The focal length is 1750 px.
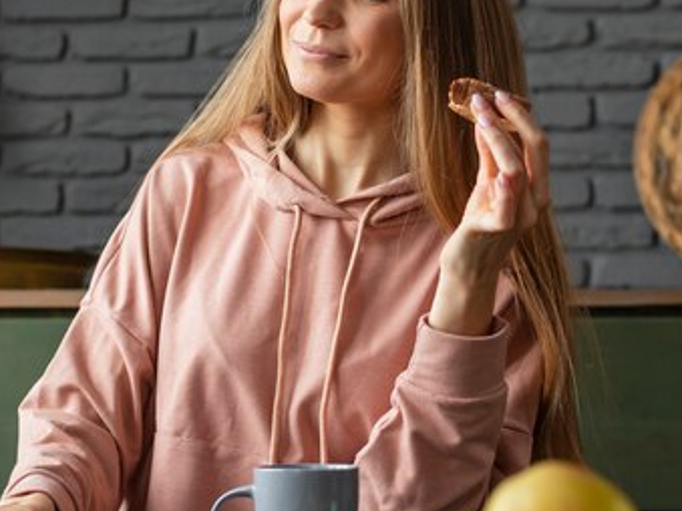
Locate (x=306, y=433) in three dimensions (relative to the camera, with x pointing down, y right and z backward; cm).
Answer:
(18, -3, -174)

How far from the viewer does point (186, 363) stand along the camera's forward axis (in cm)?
175

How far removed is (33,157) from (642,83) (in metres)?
1.06

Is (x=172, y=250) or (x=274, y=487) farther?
(x=172, y=250)

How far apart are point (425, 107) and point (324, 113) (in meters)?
0.15

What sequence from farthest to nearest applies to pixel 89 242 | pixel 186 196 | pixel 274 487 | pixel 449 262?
1. pixel 89 242
2. pixel 186 196
3. pixel 449 262
4. pixel 274 487

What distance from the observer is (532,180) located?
154cm

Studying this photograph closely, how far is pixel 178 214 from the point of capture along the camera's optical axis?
1.83 meters

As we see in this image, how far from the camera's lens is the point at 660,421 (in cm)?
237

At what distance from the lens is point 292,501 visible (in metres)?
1.24

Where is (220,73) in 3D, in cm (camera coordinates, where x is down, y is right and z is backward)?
(-32, -21, -303)

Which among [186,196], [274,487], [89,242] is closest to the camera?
[274,487]

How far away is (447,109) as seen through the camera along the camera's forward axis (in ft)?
5.82

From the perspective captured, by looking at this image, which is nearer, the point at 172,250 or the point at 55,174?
the point at 172,250

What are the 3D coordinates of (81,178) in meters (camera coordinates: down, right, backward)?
(-0.13, -0.45, -3.05)

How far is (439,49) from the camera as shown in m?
1.76

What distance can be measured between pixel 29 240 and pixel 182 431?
1.39 m

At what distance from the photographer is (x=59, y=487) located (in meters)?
1.51

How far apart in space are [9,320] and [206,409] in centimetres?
80

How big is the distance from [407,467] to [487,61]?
1.47ft

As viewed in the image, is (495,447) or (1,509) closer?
(1,509)

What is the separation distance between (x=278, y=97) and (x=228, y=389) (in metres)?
0.32

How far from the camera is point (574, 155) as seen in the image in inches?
115
